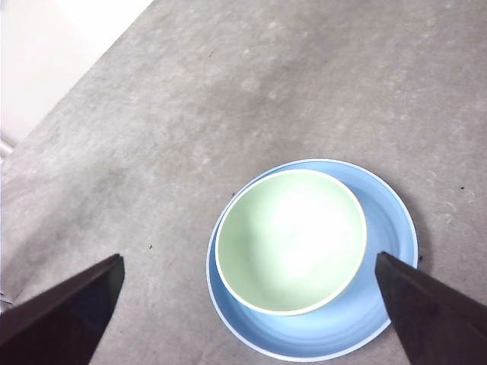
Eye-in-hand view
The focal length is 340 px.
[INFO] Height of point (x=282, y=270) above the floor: 19 mm
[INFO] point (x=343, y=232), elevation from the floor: 30 mm
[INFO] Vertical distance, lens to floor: 319 mm
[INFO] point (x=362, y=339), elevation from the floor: 16 mm
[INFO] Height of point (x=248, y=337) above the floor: 15 mm
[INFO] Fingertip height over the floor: 210 mm
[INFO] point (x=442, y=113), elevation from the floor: 0 mm
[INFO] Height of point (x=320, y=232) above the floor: 22 mm
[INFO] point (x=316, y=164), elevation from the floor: 22 mm
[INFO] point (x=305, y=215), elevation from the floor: 28 mm
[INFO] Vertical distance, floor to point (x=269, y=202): 44 mm
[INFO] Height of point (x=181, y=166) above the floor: 0 mm
